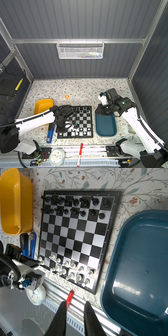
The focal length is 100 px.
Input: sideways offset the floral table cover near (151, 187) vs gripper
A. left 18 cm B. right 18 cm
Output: B
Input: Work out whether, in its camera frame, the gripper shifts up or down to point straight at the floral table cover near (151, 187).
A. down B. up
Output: B
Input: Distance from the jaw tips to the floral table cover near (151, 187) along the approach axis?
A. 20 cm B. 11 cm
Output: A
